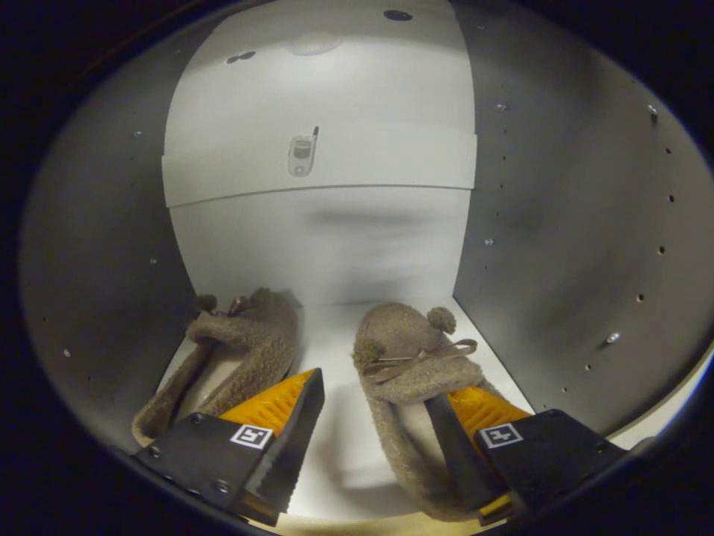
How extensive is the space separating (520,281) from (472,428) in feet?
0.47

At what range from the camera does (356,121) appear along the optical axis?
7.81 inches

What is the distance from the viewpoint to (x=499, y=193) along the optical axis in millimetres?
187

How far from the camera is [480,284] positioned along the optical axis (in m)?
0.23

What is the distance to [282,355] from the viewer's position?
178 mm

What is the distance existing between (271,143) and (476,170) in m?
0.21

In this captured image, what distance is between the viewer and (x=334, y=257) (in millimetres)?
267

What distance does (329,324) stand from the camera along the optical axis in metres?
0.26

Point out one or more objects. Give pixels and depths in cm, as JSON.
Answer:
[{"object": "back panel", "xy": [320, 246], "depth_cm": 25.9}]

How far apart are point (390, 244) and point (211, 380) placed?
231mm

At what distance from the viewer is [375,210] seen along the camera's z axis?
244mm

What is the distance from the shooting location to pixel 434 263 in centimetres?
27.7

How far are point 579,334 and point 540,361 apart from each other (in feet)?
0.15

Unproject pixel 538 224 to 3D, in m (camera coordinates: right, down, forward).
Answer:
(0.133, -0.039, 0.141)

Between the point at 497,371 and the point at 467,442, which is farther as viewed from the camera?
the point at 497,371

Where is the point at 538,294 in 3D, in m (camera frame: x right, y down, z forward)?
(0.133, 0.021, 0.143)

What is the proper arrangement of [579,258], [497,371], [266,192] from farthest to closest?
[266,192]
[497,371]
[579,258]

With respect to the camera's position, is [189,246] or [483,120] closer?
[483,120]
